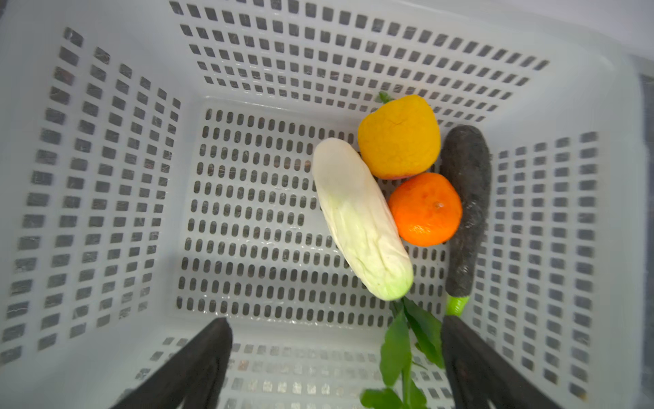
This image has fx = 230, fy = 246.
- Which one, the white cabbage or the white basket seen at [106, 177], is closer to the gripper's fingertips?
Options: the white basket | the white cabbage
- the white cabbage
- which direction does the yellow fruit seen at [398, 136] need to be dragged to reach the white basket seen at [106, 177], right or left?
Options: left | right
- left
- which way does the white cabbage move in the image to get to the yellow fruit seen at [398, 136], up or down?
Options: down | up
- up
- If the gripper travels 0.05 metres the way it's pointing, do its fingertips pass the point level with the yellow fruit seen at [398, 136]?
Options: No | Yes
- No
